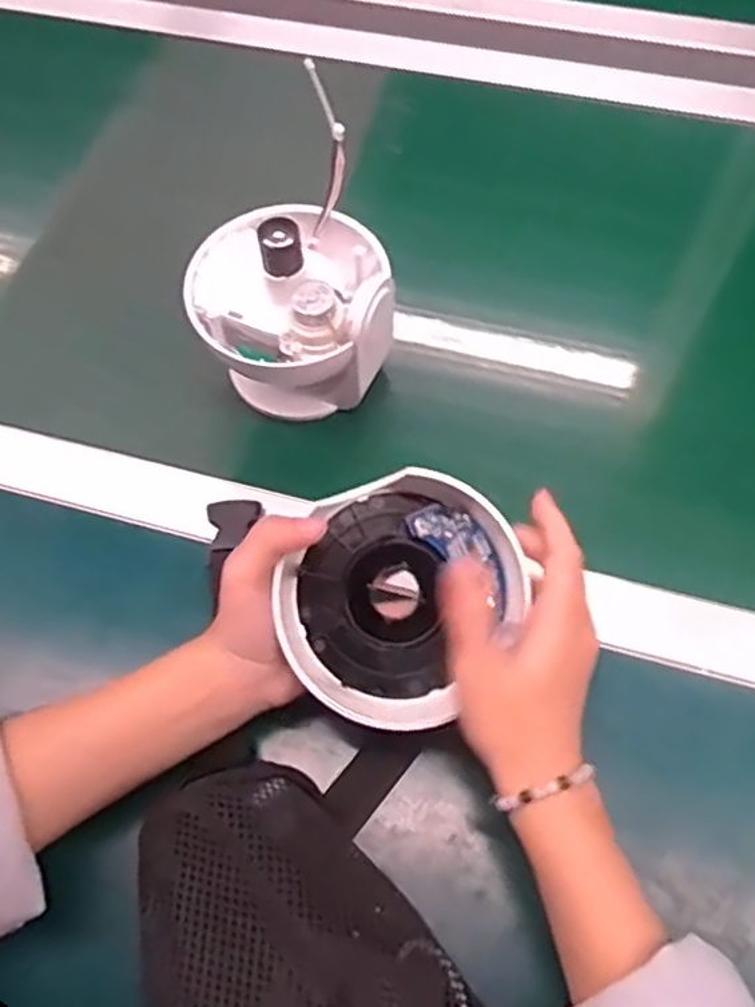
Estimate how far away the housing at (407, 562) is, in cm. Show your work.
Opposite edges: (402, 468), (402, 732)
Physical size ≈ 12.6 cm
Apparent size = 732 - 468 = 264 px
Focal length ≈ 790 px
Depth = focal length * physical size / apparent size = 790 * 12.6 / 264 = 37.7 cm
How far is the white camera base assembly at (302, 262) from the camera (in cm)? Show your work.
Opposite edges: (309, 59), (300, 421)
Physical size ≈ 21.6 cm
Apparent size = sqrt((309 - 300)^2 + (421 - 59)^2) = 362 px
Depth = focal length * physical size / apparent size = 790 * 21.6 / 362 = 47.1 cm
